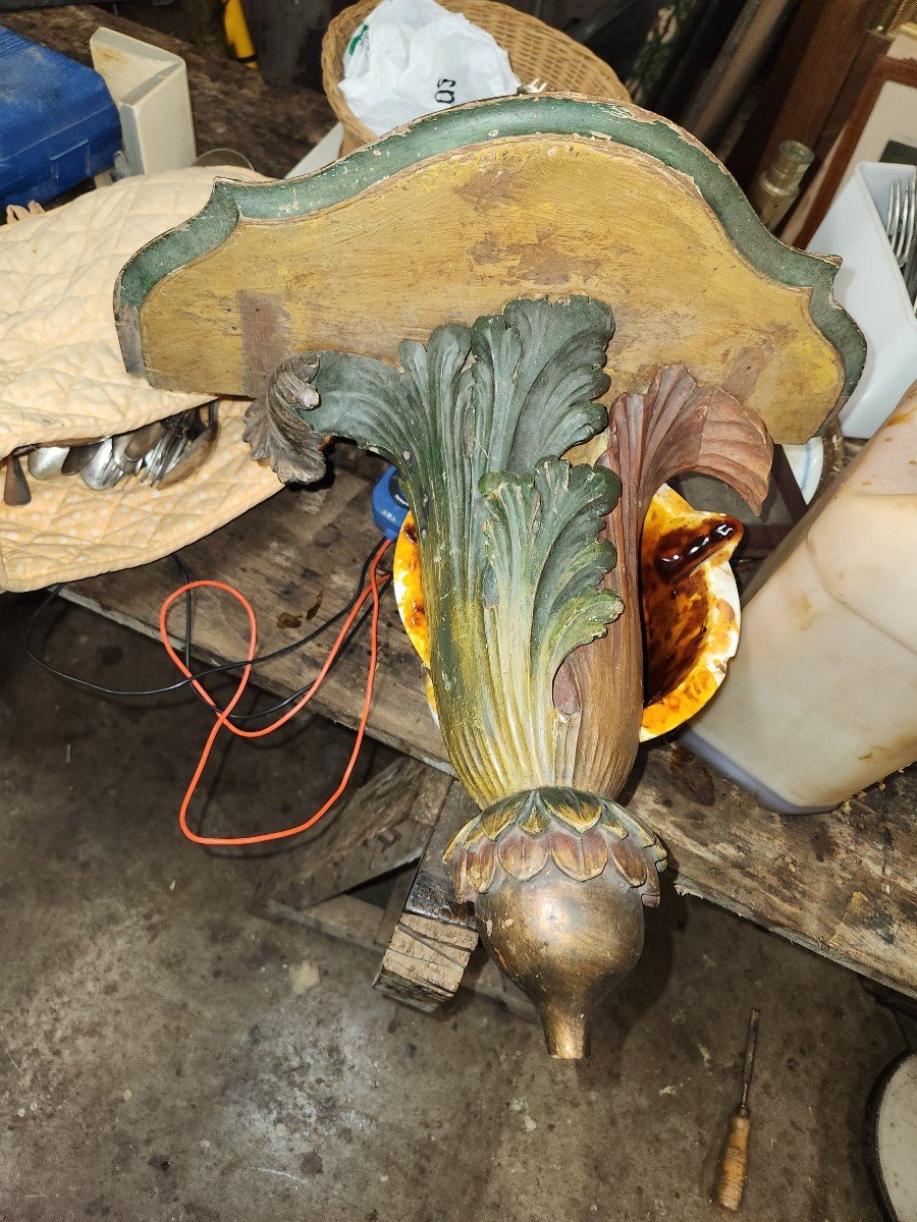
The physical length of the screwdriver comes to roughly 0.23 m.
To fit around the screwdriver, the fingers should spread 0.02 m.
Relative to the camera, the screwdriver sits at a depth of 1.35 m.
